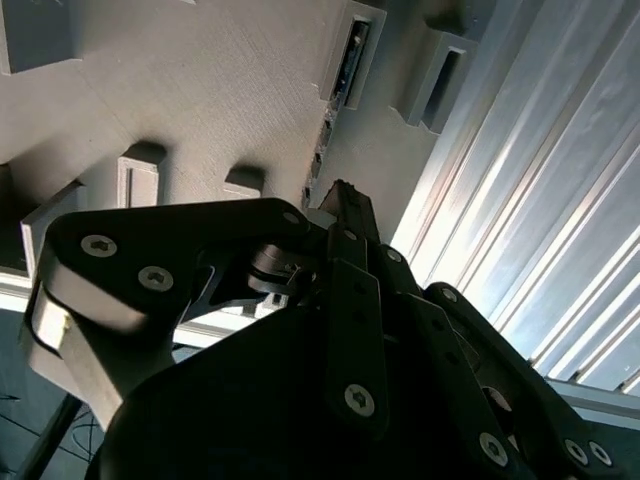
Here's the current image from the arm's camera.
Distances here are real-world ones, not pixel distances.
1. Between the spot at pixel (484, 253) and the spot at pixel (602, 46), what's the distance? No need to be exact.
approximately 111 millimetres
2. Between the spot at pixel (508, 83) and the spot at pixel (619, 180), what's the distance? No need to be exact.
approximately 83 millimetres
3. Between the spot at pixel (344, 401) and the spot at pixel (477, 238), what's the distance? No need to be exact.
approximately 178 millimetres
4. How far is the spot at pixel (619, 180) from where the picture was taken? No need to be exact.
approximately 200 millimetres
